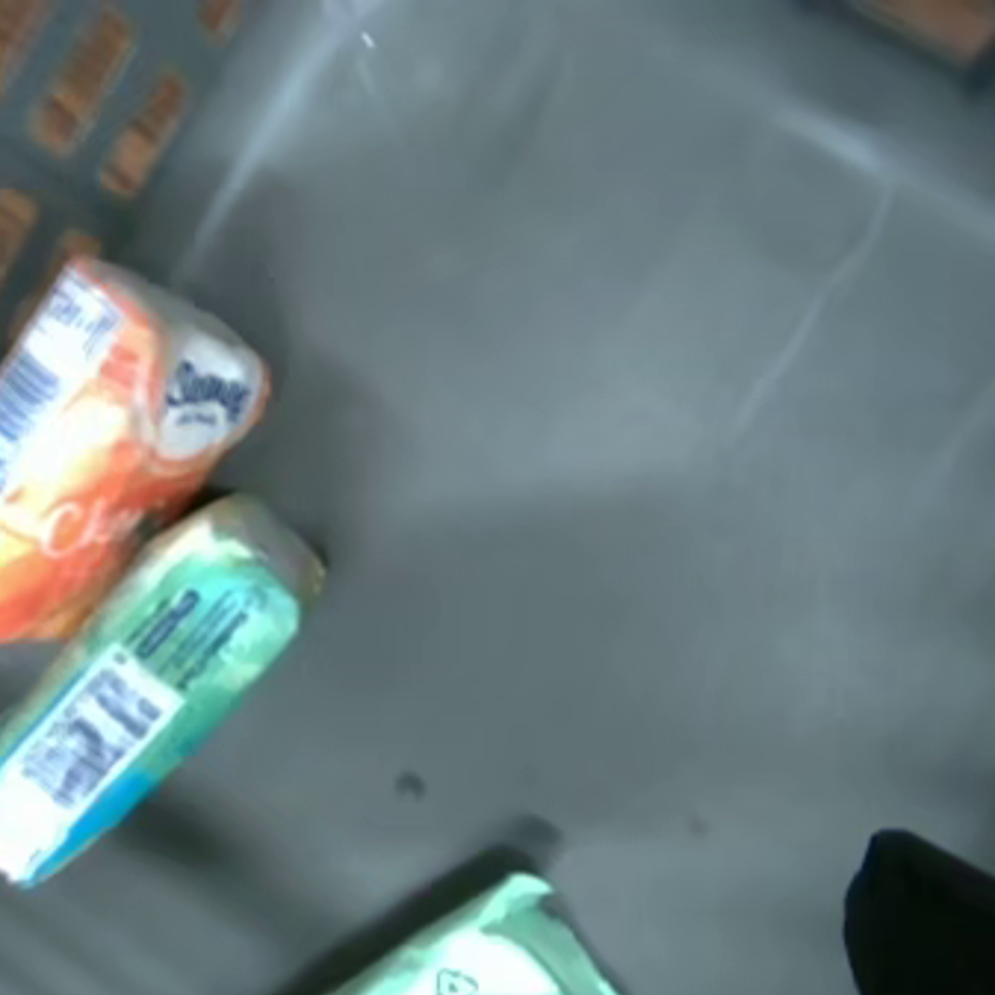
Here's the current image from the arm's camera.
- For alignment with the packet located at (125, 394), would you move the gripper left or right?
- Left.
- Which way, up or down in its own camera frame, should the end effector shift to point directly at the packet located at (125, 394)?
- Up.
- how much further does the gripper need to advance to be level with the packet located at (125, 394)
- 91 millimetres.
